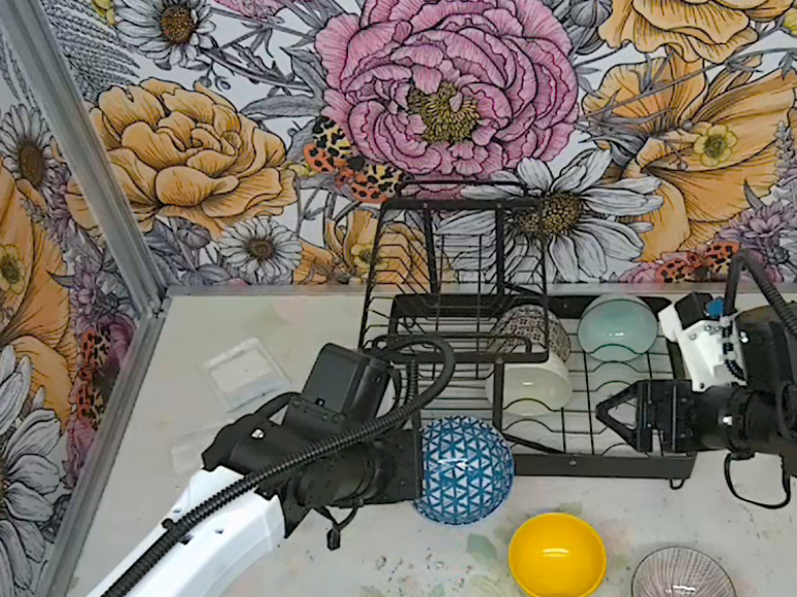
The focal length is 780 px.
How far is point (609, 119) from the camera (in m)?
1.054
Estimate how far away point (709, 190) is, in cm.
114.3
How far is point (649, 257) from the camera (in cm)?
124.0
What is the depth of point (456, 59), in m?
0.987
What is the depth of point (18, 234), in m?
0.934
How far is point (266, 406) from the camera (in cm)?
62.1
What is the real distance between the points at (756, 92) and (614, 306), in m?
0.333
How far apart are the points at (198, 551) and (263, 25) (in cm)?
70.6
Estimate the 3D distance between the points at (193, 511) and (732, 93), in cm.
85.6
